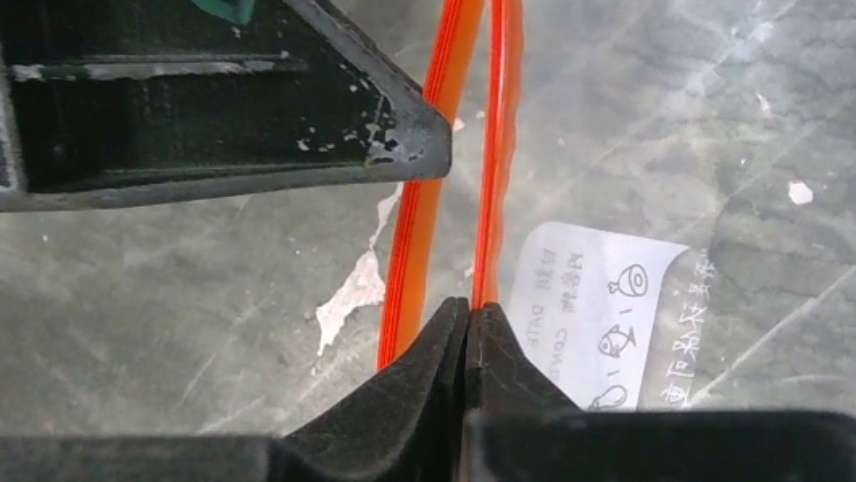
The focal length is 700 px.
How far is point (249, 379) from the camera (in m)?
0.254
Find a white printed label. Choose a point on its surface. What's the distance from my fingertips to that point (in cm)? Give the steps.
Where the fingertips would meet: pixel (470, 320), depth ≈ 14.9 cm
White printed label: pixel (592, 271), depth ≈ 22.7 cm
Ahead = object depth - fingertip depth = 22.7 - 14.9 = 7.8 cm
Right of the fingertips ≈ 3.6 cm
Down from the fingertips ≈ -0.6 cm
Total distance = sqrt(ahead^2 + right^2 + down^2) = sqrt(7.8^2 + 3.6^2 + (-0.6)^2) = 8.6 cm
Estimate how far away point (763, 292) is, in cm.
21.6
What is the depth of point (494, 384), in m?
0.096
